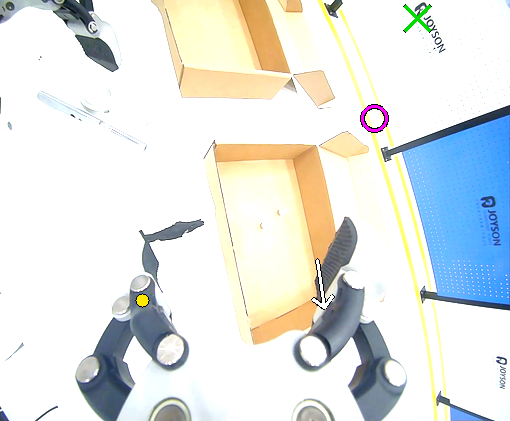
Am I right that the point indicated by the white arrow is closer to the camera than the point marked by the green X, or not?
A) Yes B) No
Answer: A) Yes
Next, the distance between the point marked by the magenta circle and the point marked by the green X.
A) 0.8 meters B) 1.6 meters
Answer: A) 0.8 meters
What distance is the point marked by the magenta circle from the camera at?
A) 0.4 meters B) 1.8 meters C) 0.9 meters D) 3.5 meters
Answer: B) 1.8 meters
